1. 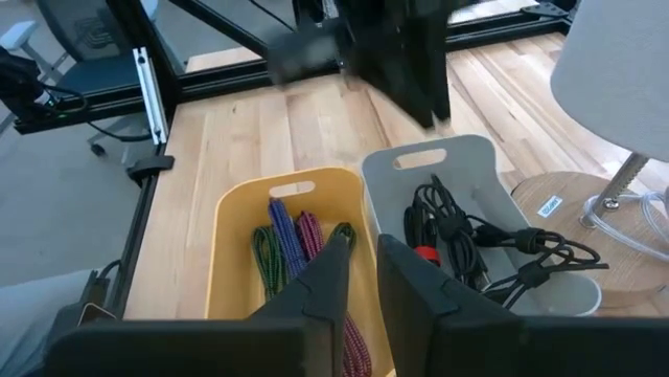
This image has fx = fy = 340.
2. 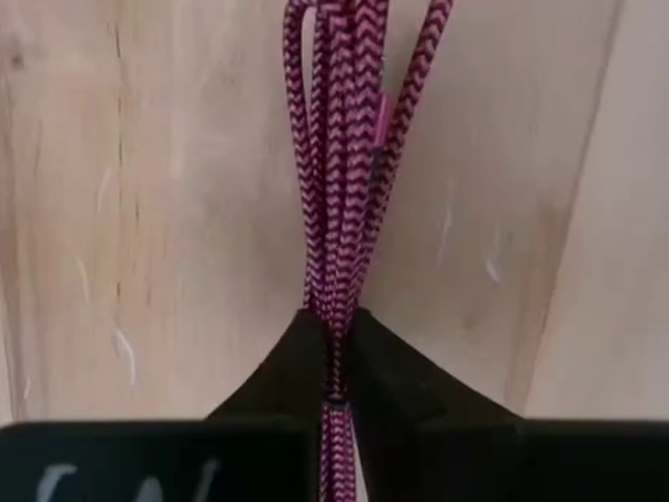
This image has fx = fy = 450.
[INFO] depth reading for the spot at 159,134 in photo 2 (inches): 3.6
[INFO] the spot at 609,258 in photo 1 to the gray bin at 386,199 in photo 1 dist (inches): 8.4
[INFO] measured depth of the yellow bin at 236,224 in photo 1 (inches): 13.7
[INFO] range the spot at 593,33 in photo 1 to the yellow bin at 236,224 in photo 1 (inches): 12.6
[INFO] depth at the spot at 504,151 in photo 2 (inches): 3.8
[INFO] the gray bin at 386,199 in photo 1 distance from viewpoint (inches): 15.5
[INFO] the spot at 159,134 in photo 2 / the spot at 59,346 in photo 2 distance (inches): 2.3
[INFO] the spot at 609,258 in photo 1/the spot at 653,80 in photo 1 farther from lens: spot at 609,258 in photo 1
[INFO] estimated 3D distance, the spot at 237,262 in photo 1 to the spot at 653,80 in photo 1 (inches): 12.9
